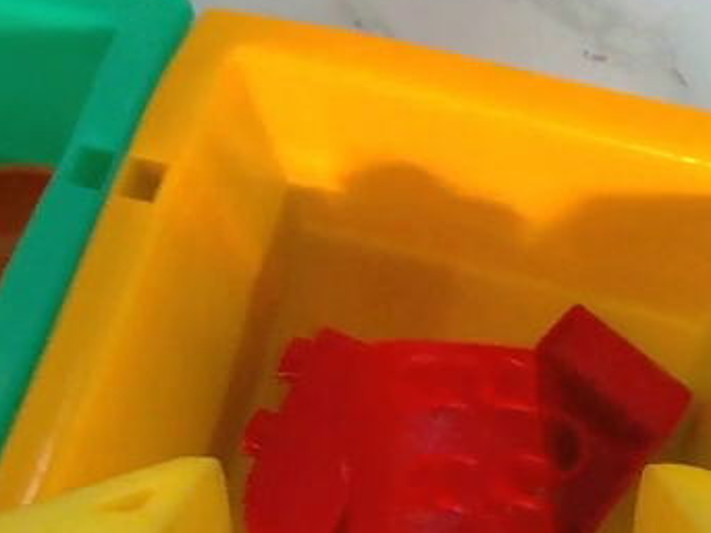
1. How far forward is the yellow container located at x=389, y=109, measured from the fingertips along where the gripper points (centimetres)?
6.4 cm
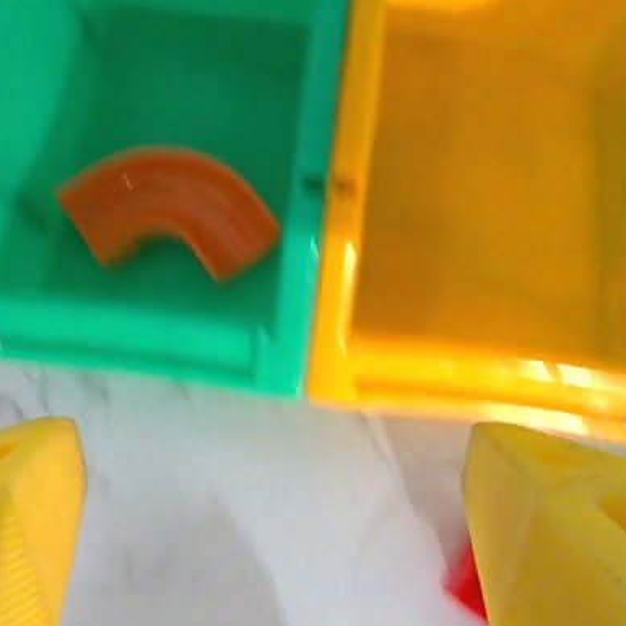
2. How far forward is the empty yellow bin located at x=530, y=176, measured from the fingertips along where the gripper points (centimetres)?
17.8 cm
